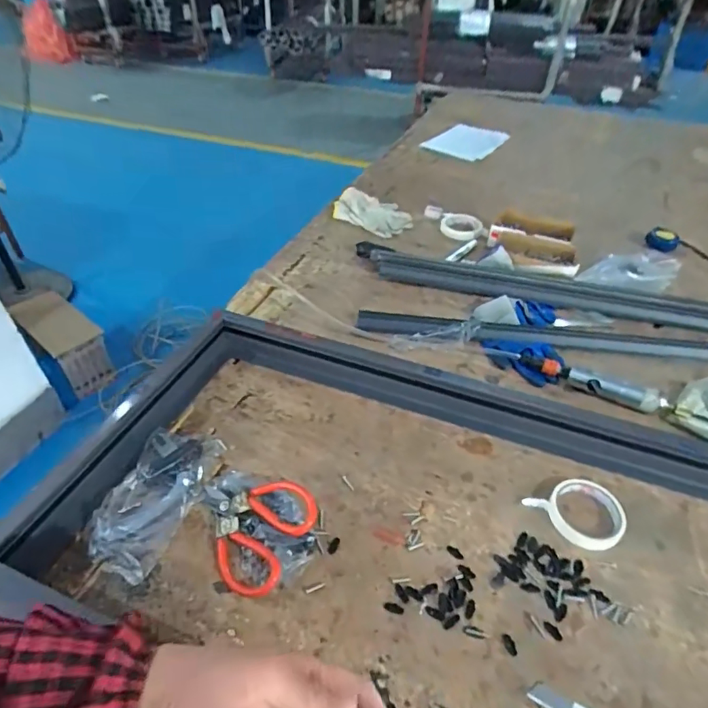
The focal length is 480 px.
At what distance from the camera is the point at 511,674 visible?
501 mm

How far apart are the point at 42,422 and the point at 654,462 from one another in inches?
68.14

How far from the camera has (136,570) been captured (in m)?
0.57

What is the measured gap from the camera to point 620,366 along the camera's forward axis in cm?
86.3

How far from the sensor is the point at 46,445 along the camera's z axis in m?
1.62

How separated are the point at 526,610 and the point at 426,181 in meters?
1.17

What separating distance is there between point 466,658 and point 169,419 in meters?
0.54

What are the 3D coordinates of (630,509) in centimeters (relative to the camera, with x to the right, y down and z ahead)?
(37.3, 21.0, 64.7)

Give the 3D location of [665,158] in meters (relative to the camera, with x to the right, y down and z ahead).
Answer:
(0.939, -0.589, 1.448)

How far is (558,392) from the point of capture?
79.9 cm

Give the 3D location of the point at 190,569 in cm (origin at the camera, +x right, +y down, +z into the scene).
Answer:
(-19.8, 26.0, 57.9)

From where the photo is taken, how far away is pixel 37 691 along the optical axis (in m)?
0.30

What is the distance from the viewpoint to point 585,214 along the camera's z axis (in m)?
1.19

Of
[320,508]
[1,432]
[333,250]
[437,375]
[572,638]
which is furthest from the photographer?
[1,432]

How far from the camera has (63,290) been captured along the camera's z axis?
7.233 feet

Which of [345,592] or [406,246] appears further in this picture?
[406,246]

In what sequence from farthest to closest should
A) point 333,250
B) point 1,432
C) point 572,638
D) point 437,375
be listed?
point 1,432, point 333,250, point 437,375, point 572,638

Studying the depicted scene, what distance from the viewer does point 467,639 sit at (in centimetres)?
52.7

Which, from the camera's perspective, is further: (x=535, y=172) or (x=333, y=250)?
(x=535, y=172)

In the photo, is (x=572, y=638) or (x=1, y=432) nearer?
(x=572, y=638)

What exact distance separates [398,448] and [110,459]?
40.4cm

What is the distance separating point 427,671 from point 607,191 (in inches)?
53.67

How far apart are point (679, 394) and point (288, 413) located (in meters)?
0.64
